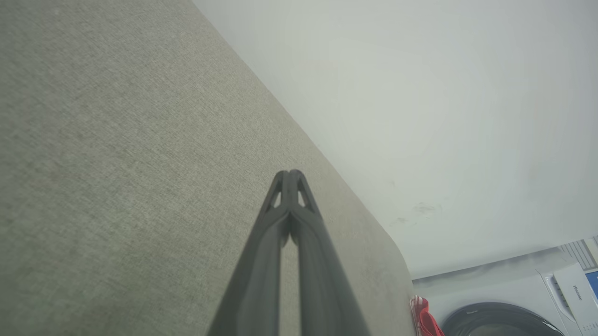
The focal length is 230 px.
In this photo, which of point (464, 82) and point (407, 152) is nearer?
point (464, 82)

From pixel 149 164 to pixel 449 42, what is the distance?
2.075ft

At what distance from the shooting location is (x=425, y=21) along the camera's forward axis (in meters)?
0.496

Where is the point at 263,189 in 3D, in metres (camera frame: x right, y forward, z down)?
(-0.040, 0.269, 0.035)

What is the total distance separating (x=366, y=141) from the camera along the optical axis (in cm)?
69.1

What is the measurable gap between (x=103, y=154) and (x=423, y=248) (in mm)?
1122

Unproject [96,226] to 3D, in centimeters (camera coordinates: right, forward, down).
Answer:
(-12.1, 13.4, 4.1)

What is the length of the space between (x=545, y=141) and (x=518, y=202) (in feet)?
0.843

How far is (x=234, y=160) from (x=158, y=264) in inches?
4.92

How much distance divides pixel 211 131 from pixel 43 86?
128mm

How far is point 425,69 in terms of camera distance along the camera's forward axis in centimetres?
55.6

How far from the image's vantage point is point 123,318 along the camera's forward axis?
5.00 inches

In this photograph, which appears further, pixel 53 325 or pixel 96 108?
pixel 96 108

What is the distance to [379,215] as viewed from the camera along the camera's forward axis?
34.51 inches

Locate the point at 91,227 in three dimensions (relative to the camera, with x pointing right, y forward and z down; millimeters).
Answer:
(-122, 132, 41)

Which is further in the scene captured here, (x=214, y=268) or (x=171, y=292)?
(x=214, y=268)

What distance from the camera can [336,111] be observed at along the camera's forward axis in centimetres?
64.1

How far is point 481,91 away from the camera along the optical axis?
0.572 meters

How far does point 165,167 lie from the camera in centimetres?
18.5

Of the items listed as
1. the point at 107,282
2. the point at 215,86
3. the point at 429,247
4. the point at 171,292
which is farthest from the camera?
the point at 429,247

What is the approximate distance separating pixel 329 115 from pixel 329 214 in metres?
0.359

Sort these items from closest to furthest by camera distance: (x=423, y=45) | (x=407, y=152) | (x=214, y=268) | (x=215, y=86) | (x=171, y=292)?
1. (x=171, y=292)
2. (x=214, y=268)
3. (x=215, y=86)
4. (x=423, y=45)
5. (x=407, y=152)

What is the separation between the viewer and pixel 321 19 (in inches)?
20.30
